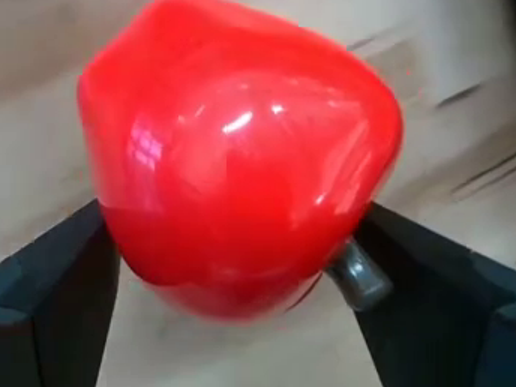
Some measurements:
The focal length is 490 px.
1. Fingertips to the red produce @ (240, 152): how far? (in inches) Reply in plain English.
Straight-line range from the fingertips to the red produce @ (240, 152): 1.5 in.
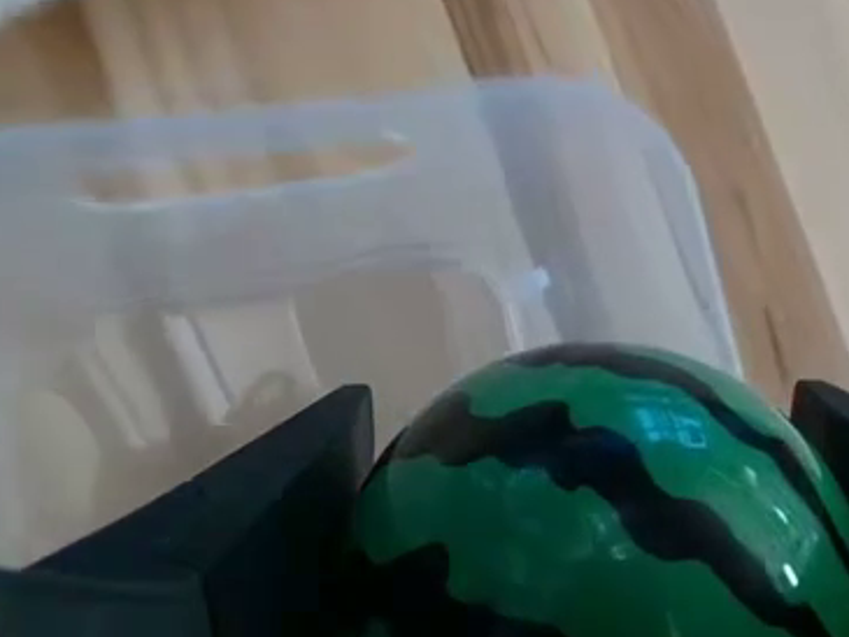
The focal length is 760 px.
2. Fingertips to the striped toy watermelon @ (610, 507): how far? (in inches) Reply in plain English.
Straight-line range from the fingertips to the striped toy watermelon @ (610, 507): 1.7 in.
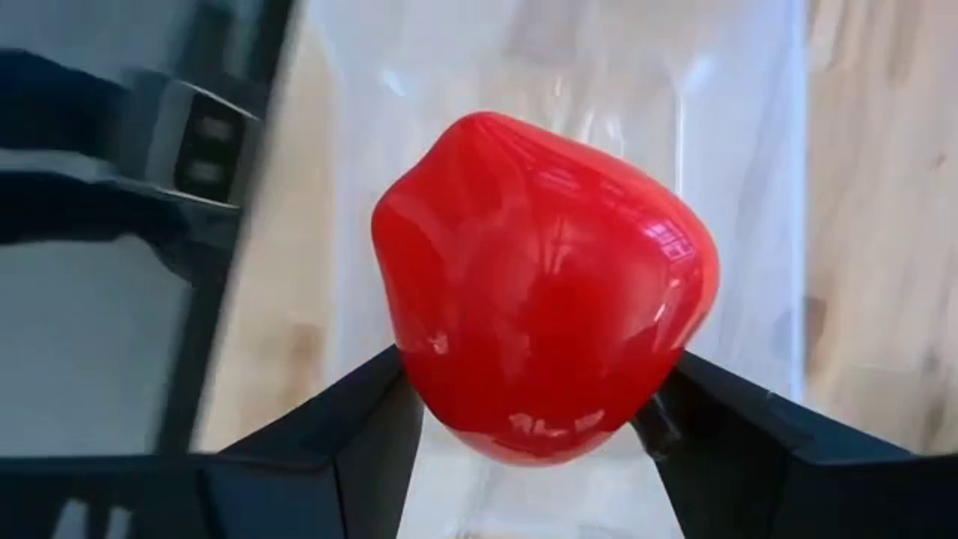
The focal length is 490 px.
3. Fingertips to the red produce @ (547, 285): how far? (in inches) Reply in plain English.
Straight-line range from the fingertips to the red produce @ (547, 285): 1.7 in.
